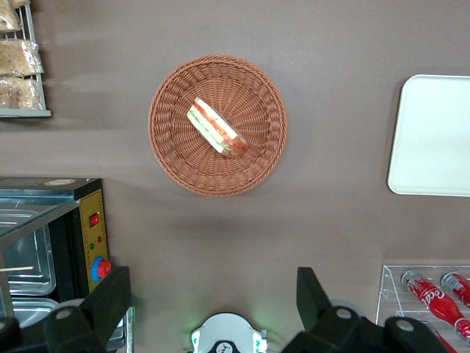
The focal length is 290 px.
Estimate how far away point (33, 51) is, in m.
0.59
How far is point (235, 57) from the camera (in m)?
0.56
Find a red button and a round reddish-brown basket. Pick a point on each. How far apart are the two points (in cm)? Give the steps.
Red button: at (95, 220), depth ≈ 64.0 cm
Round reddish-brown basket: at (170, 151), depth ≈ 63.6 cm
Offset in the image plane ≈ 23.1 cm
Depth offset = 64.0 − 63.6 = 0.4 cm
Total distance = √(offset in the image plane² + depth offset²) = √(23.1² + 0.4²) = 23.1 cm
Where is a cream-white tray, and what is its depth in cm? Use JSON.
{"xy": [433, 135], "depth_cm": 63.7}
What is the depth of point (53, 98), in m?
0.64
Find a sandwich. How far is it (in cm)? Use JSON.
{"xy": [214, 129], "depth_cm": 54.6}
